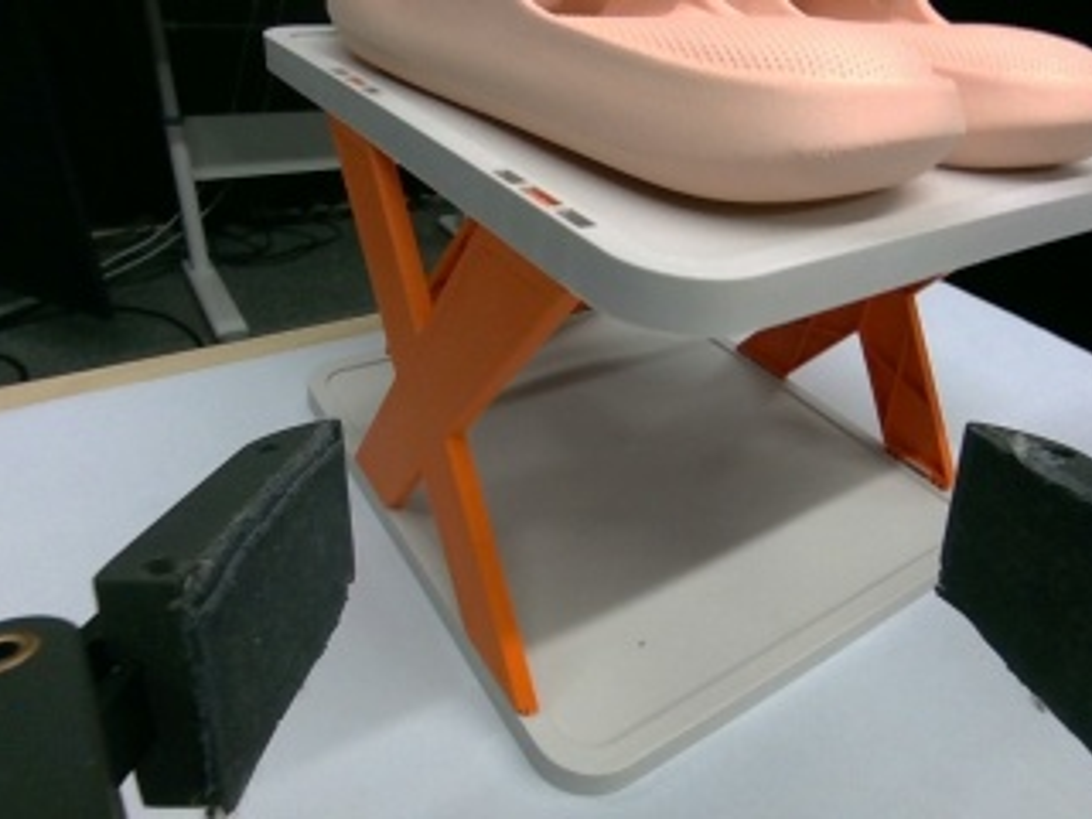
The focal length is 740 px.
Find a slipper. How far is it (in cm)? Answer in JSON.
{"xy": [742, 107], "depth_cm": 15.0}
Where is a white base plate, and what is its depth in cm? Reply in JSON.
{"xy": [718, 530], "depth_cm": 31.9}
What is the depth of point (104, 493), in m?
0.31
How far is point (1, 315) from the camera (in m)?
1.61
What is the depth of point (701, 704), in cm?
24.9
